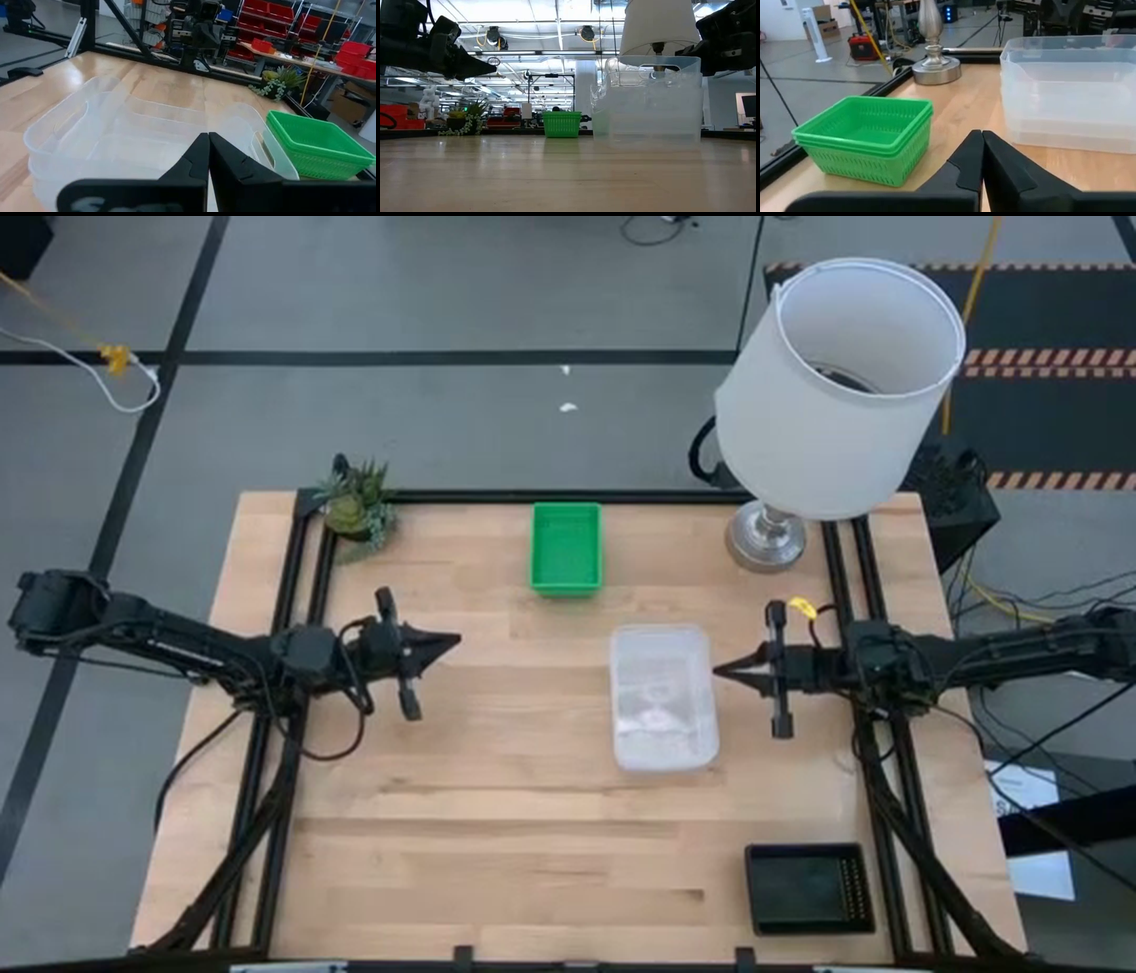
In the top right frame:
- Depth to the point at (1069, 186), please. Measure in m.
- Approximately 0.060 metres
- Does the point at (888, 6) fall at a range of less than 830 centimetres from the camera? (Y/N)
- Y
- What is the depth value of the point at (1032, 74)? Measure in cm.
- Approximately 43.4 centimetres
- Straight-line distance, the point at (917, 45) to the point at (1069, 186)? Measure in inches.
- Approximately 193.4 inches
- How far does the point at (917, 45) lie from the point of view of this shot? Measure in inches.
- Approximately 188.6 inches
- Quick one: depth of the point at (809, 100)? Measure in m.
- Approximately 2.949 metres
